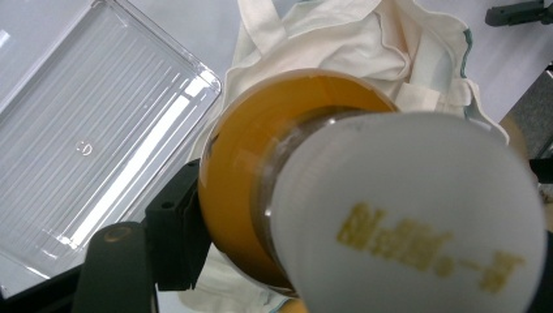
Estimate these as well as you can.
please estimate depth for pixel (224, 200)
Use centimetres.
Around 8.2 cm.
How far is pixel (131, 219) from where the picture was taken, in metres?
Around 0.291 m.
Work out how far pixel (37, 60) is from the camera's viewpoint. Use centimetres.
Around 26.1 cm.
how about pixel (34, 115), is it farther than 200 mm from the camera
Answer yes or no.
Yes.
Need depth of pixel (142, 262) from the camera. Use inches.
Around 2.6 in.
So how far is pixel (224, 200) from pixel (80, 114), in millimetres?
Around 263 mm.
